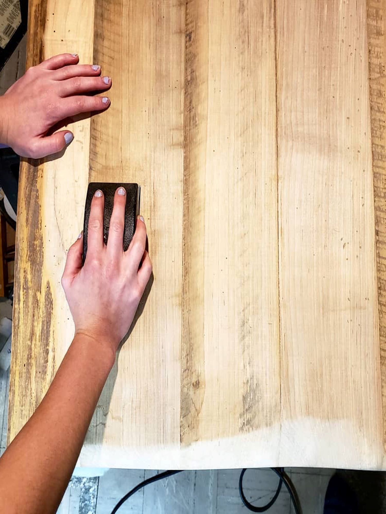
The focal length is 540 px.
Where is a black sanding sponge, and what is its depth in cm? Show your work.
Position in the image: (108, 209)
Endpoints: (84, 261), (124, 184)
Size in pixels = √((124 - 84)² + (261 - 184)²) = 87 px
True size ≈ 9.8 cm
Distance from the camera = focal length × true size / size in pixels = 540 × 9.8 / 87 = 60.8 cm
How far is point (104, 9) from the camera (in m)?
0.641
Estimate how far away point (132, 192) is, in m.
0.604
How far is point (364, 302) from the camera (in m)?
0.607
